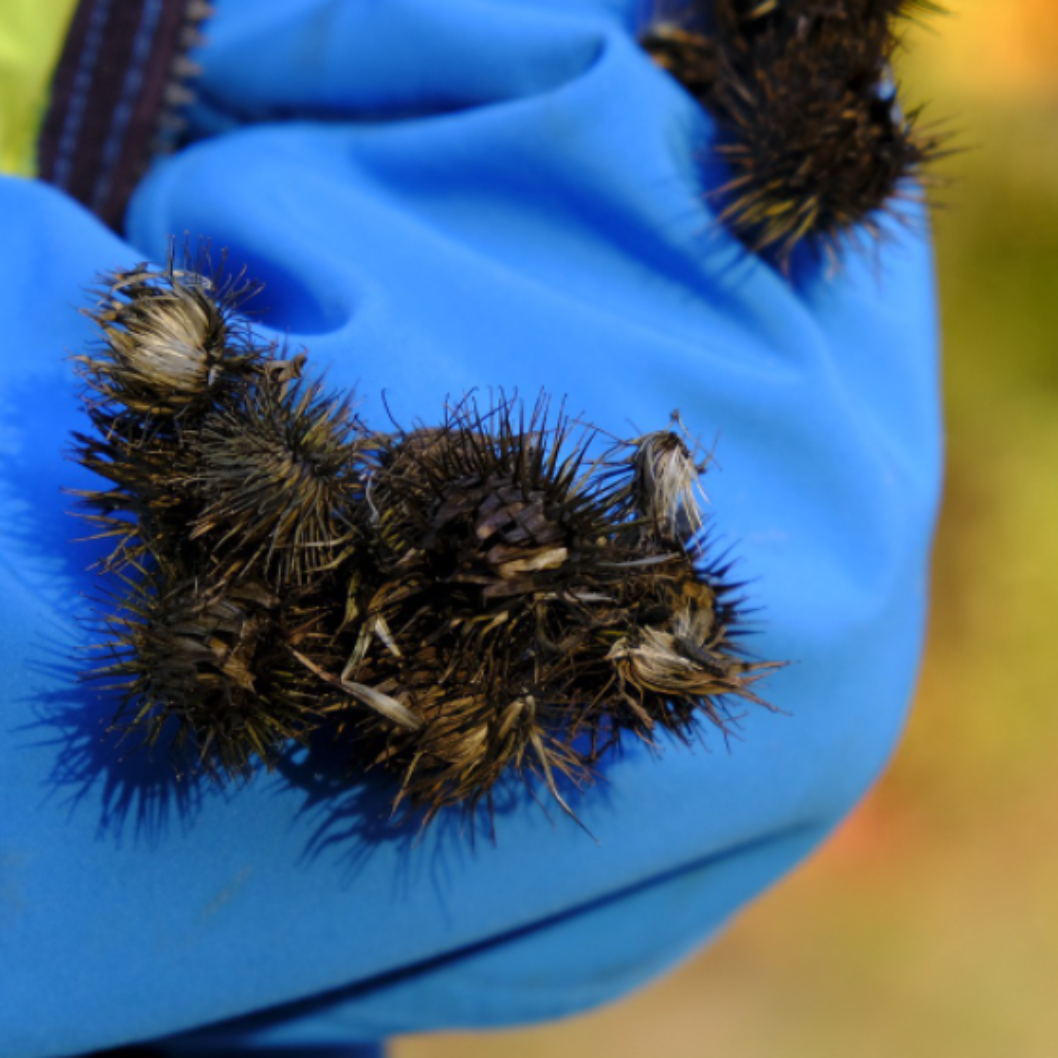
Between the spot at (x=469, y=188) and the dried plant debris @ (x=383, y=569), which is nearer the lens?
The dried plant debris @ (x=383, y=569).

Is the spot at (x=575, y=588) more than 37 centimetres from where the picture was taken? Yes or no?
No.

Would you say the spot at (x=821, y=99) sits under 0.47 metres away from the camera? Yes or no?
Yes.

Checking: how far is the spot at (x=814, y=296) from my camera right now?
31.4 centimetres.

